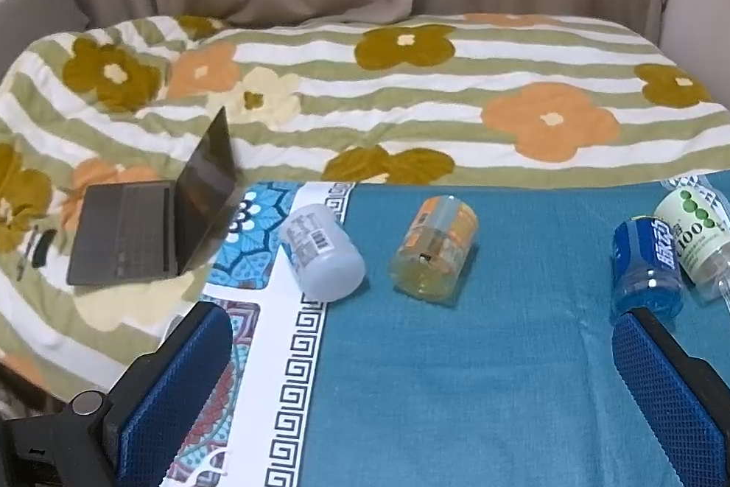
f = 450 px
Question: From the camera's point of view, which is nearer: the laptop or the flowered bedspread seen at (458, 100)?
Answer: laptop

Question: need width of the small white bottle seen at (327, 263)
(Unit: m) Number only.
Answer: 0.058

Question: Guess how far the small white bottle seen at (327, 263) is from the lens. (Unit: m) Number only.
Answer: 0.377

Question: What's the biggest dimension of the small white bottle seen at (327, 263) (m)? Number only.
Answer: 0.093

